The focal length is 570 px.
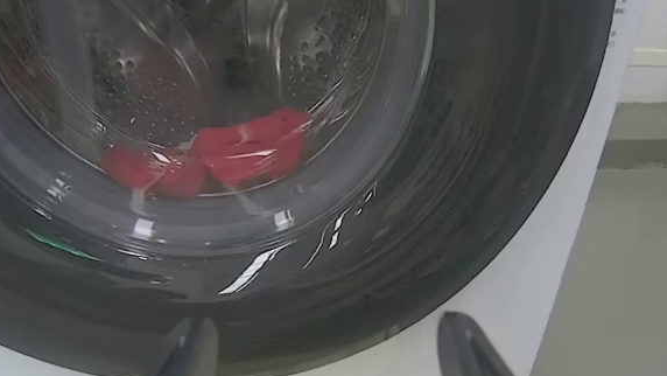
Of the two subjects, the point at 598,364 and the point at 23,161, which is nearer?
the point at 23,161

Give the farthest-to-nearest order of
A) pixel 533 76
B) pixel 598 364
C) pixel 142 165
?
1. pixel 598 364
2. pixel 142 165
3. pixel 533 76

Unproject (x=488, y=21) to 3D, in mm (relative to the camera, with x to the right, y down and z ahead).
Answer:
(91, -96, 357)

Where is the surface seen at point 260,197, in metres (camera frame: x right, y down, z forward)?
(-0.061, 0.011, 0.478)

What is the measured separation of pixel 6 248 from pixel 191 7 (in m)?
0.214

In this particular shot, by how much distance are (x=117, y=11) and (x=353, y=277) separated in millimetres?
255

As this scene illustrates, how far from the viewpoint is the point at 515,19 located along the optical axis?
0.354m

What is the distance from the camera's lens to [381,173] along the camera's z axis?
434 mm

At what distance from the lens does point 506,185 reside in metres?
0.392

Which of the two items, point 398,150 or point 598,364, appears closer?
point 398,150

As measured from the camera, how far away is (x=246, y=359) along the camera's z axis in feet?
1.408

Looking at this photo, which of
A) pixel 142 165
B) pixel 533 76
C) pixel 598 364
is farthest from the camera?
pixel 598 364

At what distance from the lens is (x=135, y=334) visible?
16.10 inches

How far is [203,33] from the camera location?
44.6cm

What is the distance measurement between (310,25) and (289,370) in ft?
0.873

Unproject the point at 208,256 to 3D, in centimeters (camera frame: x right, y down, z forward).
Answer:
(-9.7, 5.4, 43.5)

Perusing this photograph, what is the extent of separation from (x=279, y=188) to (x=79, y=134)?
16.2 cm

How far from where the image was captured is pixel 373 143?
17.21 inches

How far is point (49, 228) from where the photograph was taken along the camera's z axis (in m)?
0.400

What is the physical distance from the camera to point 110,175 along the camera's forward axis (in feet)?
1.547

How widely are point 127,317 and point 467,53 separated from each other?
0.295 m

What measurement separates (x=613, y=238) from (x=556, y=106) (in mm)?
897

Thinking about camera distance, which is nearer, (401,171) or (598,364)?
(401,171)
